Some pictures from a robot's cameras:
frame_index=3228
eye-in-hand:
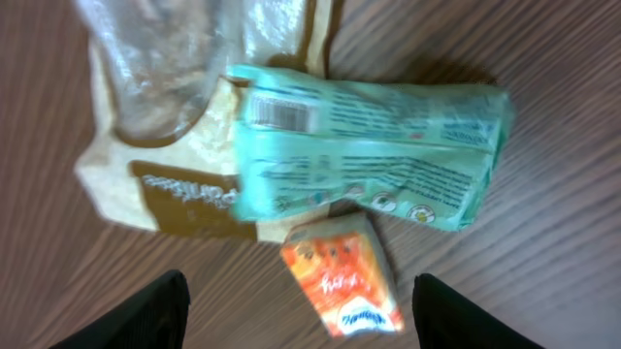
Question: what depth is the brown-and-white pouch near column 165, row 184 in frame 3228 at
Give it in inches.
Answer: about 7 inches

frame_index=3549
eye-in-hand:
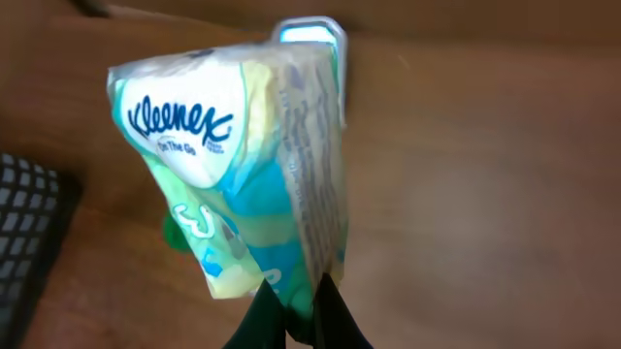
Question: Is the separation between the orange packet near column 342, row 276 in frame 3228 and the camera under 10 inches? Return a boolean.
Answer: true

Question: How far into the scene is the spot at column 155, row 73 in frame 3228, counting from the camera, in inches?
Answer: about 6 inches

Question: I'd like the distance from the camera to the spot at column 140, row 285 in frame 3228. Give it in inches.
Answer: about 10 inches

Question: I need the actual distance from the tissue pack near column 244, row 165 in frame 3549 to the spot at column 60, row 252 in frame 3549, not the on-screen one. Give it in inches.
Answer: about 26 inches

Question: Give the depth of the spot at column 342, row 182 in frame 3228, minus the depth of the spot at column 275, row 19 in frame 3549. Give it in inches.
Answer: -15 inches

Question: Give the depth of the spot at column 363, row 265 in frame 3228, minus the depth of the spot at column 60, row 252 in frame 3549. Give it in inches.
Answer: -15 inches

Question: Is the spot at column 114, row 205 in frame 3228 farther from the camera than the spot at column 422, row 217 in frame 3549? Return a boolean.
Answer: false

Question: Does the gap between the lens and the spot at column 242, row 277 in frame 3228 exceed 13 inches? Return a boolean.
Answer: false

